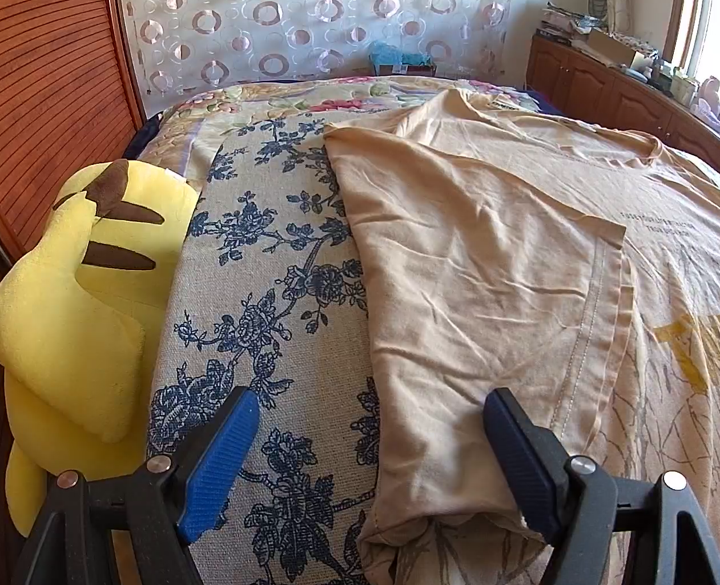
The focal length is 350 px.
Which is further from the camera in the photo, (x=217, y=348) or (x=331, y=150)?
(x=331, y=150)

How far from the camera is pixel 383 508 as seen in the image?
0.081 m

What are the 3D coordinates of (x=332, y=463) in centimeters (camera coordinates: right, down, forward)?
(-0.9, 5.6, 10.7)

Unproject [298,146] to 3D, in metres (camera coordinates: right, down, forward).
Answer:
(-0.045, -0.107, 0.240)

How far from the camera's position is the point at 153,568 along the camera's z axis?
1.57 inches

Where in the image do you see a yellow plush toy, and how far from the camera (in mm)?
[76,309], 225 mm

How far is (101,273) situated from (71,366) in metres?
0.119

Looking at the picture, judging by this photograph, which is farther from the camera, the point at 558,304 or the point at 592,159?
the point at 592,159

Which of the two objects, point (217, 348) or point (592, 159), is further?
point (592, 159)

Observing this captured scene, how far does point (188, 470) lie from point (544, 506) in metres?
0.083

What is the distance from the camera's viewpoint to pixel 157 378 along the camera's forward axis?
0.407ft

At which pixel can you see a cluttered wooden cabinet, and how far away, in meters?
(636, 87), 1.016 meters

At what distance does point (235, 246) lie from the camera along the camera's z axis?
0.172 m

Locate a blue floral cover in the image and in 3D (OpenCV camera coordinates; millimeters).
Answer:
(276, 286), at (-37, -3, 155)

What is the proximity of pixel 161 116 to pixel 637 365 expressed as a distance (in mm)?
1320

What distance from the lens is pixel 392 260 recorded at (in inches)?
5.94

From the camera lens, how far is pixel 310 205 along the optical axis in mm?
192

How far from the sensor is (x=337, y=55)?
1584 millimetres

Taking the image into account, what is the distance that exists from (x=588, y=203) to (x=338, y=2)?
1855mm

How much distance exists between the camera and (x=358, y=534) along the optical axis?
0.092 meters
